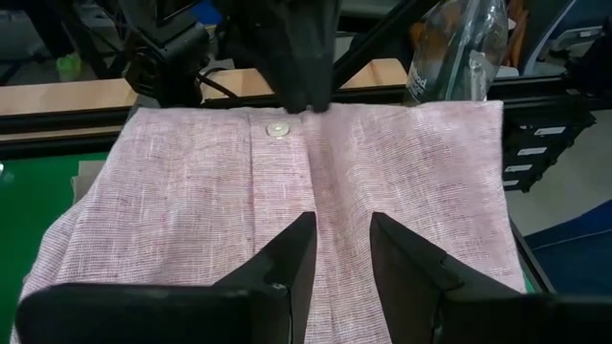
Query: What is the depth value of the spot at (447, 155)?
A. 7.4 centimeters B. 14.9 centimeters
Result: B.
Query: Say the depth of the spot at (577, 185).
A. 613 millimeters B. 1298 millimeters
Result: B.
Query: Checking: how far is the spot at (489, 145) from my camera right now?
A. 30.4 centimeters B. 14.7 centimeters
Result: B.
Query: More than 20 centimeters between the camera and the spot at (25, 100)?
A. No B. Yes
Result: B.
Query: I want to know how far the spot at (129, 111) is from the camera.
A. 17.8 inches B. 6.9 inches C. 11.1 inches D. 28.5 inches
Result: A.
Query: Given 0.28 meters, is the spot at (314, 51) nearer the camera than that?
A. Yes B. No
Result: A.
